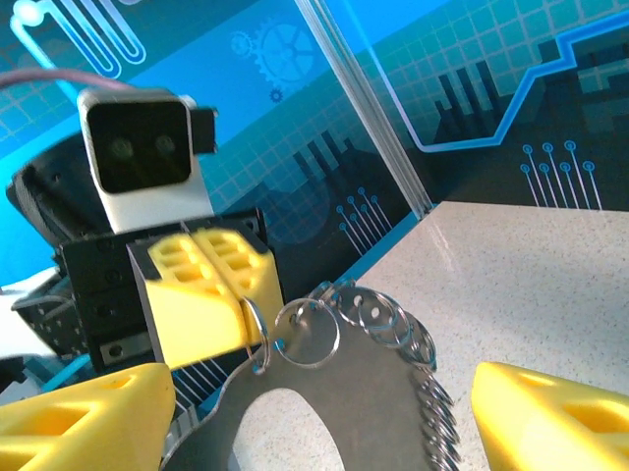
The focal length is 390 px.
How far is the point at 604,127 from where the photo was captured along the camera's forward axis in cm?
54.6

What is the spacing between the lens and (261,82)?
817 millimetres

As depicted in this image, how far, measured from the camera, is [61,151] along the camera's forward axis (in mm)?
221

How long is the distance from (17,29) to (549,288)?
3.079 feet

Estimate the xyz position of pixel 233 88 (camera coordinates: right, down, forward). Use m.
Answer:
(-0.171, -0.313, 0.794)

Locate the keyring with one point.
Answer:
(364, 392)

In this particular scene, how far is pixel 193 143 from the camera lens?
184mm

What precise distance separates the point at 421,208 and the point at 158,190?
89.2cm

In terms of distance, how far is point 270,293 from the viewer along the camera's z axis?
0.475ft

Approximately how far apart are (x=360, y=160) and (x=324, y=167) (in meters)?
0.097

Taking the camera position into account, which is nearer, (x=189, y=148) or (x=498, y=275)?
(x=189, y=148)

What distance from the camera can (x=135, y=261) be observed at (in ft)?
0.491

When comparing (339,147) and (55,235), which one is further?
(339,147)

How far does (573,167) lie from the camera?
62.1 cm

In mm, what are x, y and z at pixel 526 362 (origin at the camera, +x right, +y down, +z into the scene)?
(268, 157, 486)

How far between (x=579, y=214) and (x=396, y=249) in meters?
0.363

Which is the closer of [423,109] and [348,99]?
[423,109]

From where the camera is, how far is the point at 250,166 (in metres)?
0.829
